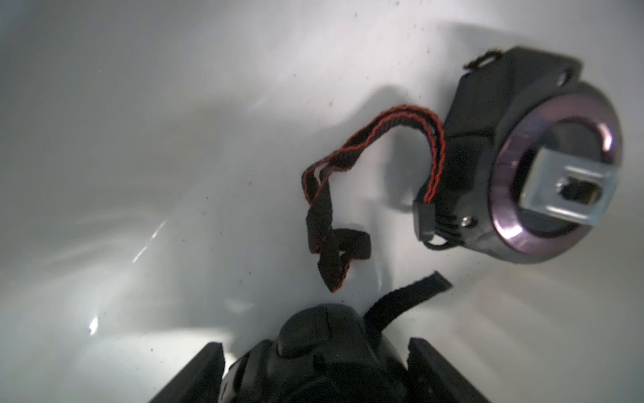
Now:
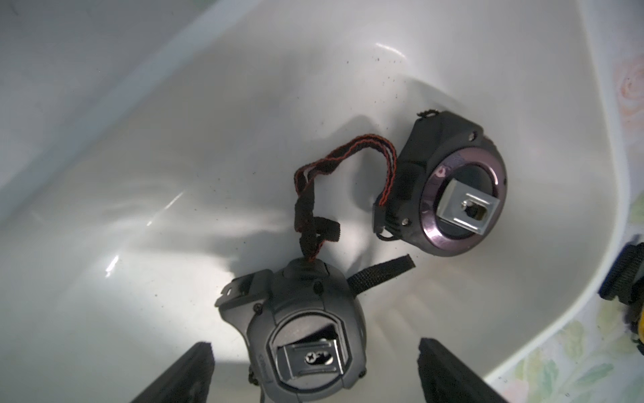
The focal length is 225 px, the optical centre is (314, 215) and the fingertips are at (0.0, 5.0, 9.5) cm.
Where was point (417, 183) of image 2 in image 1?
[481, 163]
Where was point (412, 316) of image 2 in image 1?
[483, 346]
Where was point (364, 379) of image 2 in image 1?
out of view
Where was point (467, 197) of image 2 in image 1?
[565, 172]
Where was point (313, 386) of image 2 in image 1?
out of view
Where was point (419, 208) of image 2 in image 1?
[488, 198]
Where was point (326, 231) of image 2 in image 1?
[352, 247]
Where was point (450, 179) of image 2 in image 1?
[537, 149]
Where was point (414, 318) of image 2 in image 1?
[486, 349]
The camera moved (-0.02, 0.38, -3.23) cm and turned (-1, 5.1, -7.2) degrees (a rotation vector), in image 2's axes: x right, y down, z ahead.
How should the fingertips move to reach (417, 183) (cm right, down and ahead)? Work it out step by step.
Match in image 1: (481, 163)
Lens distortion: small
With the camera's turn undone = (481, 163) rotated by (1, -5.1, 7.2) degrees = (457, 181)
Parallax in x = 457 - 417 = 40 px
Pixels from centre = 457 - 314 = 143 px
Depth = (focal length · move right - pixels from centre · move ahead) / parallax = (225 · (-0.02) - 143 · (-3.23)) / 40 = (-4.5 - (-461.89)) / 40 = 457.39 / 40 = 11.4 cm
Right of the camera = (x - centre x) · depth / focal length = (417 - 314) · 11.4 / 225 = 5.2 cm
Down from the camera = (y - centre y) · depth / focal length = (183 - 215) · 11.4 / 225 = -1.6 cm
Offset = (right, down, depth) - fingertips = (5.2, -1.6, 11.4) - (0.0, 5.0, 9.5) = (5.2, -6.6, 1.9) cm
Between the fingers? no
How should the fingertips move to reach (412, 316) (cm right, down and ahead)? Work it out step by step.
Match in image 1: (483, 346)
Lens distortion: small
With the camera's turn undone = (483, 346) rotated by (1, -5.1, 7.2) degrees = (436, 351)
Parallax in y = 351 - 316 = 35 px
Pixels from centre = 351 - 215 = 136 px
Depth = (focal length · move down - pixels from centre · move ahead) / parallax = (225 · 0.38 - 136 · (-3.23)) / 35 = (85.5 - (-439.28)) / 35 = 524.78 / 35 = 15.0 cm
Right of the camera ≈ 6.5 cm
Down from the camera ≈ 6.3 cm
Offset = (right, down, depth) - fingertips = (6.5, 6.3, 15.0) - (0.0, 5.0, 9.5) = (6.5, 1.3, 5.5) cm
Between the fingers? no
